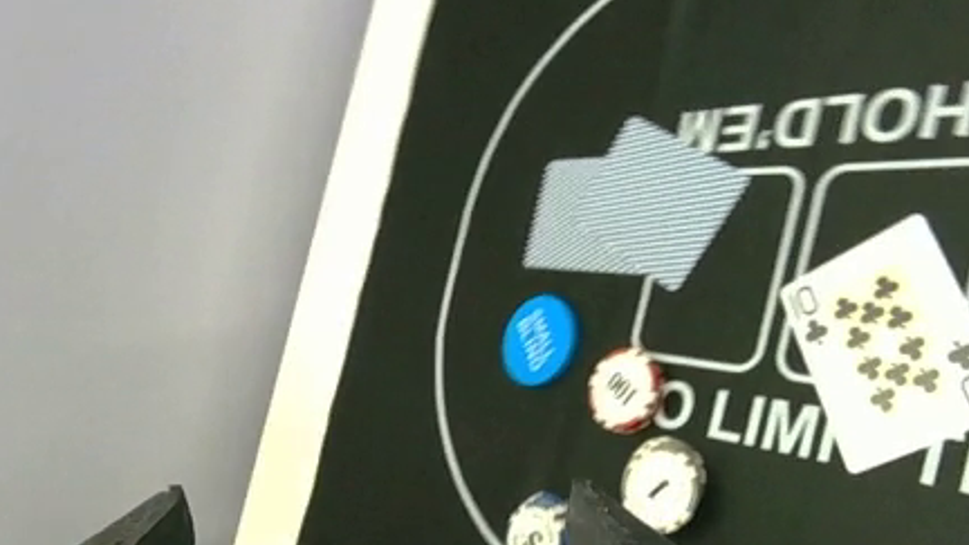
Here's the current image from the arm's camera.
Query: How far across, left or right, is the club card at (905,368) from the jaws (cm)? No need to be exact. Leave out the unit. Count left as positive.
Result: -20
Query: How much approach distance remains between the fingertips and the club card at (905,368) (cm)? No need to be exact. Leave out the unit.
Result: 14
